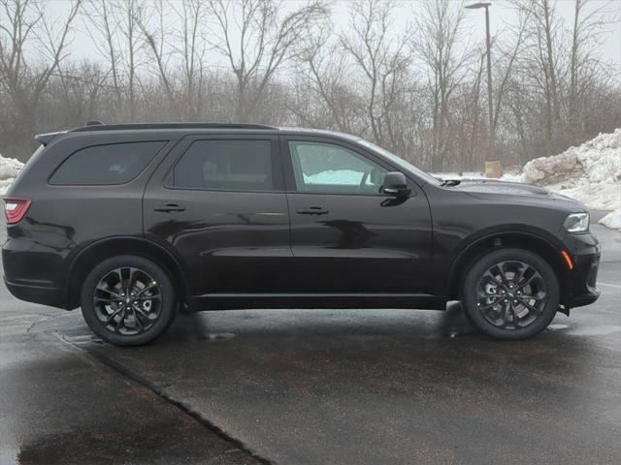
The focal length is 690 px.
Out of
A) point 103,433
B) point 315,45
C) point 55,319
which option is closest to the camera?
point 103,433

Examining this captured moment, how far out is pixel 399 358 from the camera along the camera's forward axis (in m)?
5.28

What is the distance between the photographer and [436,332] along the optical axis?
19.9 ft

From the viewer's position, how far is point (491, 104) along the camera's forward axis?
28.4m

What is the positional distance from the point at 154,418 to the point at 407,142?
98.1 ft

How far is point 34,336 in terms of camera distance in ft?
20.1

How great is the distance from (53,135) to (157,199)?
113 centimetres

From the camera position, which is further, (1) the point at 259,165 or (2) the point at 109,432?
(1) the point at 259,165

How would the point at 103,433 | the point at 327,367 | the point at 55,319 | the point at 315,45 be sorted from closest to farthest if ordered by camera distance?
1. the point at 103,433
2. the point at 327,367
3. the point at 55,319
4. the point at 315,45

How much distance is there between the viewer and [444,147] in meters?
31.6

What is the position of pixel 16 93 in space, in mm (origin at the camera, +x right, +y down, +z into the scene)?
(-13786, -6518, 32438)

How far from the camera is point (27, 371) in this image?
509 centimetres

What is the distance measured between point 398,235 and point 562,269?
1384 mm

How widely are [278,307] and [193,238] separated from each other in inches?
35.9

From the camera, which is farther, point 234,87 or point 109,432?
point 234,87

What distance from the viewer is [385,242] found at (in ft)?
18.4

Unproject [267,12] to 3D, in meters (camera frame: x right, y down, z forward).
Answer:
(-2.00, -10.22, 32.09)

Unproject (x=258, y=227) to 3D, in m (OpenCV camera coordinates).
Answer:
(-0.42, -0.04, 5.61)

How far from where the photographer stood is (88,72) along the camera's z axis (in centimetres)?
3456

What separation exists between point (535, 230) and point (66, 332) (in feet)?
13.7

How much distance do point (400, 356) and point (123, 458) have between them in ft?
7.95

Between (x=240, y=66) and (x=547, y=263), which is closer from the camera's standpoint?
(x=547, y=263)

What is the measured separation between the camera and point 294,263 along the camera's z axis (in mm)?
5609
